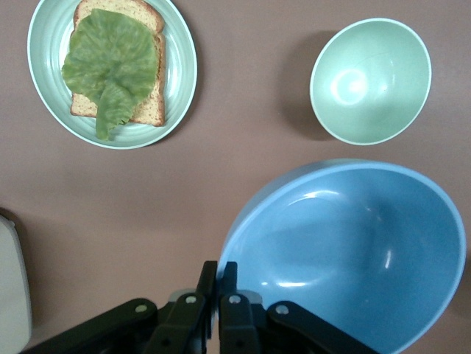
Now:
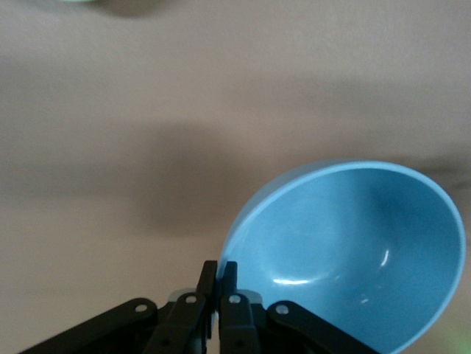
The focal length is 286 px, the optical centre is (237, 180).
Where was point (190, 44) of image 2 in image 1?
[402, 154]
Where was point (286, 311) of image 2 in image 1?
on the gripper
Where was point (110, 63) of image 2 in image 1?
hidden
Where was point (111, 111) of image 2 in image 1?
hidden
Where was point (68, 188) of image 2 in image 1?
hidden
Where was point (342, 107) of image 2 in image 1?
out of view
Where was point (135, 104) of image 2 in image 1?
hidden
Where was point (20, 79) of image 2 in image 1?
hidden
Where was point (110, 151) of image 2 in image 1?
hidden
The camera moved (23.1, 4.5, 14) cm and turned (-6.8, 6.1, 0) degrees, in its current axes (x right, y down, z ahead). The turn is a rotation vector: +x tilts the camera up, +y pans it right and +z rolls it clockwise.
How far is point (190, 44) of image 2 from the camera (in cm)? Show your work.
Match in image 1: (402, 154)
Lens distortion: small
Corrected for the turn = (402, 154) rotated by (6.8, -6.1, 0) degrees = (366, 122)
Disparity in x = 366 - 190 = 176 px
Pixels from centre = 366 - 237 = 129 px
Depth = (focal length * move right - pixels from centre * move ahead) / disparity = (286 * 23.1 - 129 * 14) / 176 = (6606.6 - 1806) / 176 = 4800.6 / 176 = 27.3 cm
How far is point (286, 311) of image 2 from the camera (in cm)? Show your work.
Match in image 1: it moves with the camera, so can't triangulate
Depth ~ 10.8 cm
